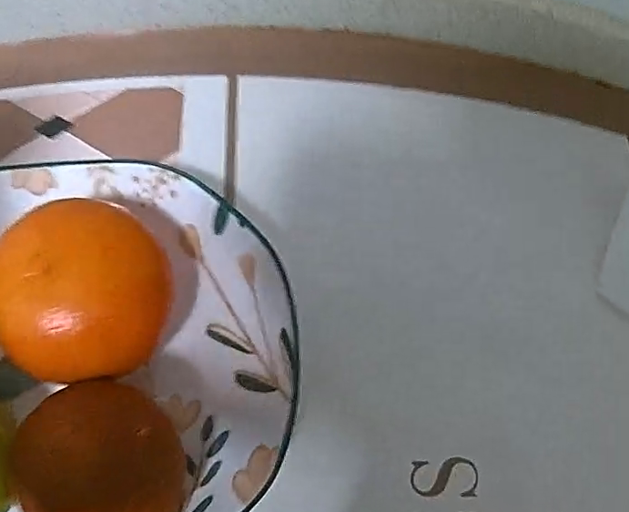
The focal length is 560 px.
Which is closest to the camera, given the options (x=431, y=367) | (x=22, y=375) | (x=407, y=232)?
(x=22, y=375)

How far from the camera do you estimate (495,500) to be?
202 millimetres

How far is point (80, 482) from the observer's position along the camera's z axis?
13.0cm

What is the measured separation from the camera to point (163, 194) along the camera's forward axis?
0.687 ft

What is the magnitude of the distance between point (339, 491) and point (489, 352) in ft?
0.280

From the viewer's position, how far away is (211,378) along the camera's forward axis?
0.639 feet

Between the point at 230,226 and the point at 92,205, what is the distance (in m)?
0.051

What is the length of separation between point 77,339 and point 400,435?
0.408ft

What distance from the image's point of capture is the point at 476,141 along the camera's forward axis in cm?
27.0

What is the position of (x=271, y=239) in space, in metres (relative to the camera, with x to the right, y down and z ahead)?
(-0.017, -0.007, 0.233)

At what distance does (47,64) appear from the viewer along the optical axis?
0.858 feet

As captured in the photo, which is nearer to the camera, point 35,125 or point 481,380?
point 481,380

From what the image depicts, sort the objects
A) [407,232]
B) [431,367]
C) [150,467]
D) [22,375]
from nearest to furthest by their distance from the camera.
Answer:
[150,467], [22,375], [431,367], [407,232]

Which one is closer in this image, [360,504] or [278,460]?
[278,460]

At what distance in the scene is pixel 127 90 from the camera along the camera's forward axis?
25.8 cm

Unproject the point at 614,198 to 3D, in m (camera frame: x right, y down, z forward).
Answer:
(0.163, -0.039, 0.273)

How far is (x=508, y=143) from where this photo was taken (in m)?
0.274

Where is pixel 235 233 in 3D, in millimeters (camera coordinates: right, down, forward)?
(-28, -8, 202)

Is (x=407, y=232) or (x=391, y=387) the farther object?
(x=407, y=232)

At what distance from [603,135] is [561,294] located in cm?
11.4

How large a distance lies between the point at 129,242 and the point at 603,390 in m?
0.209

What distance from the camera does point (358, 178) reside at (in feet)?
0.824

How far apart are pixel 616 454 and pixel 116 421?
212 mm
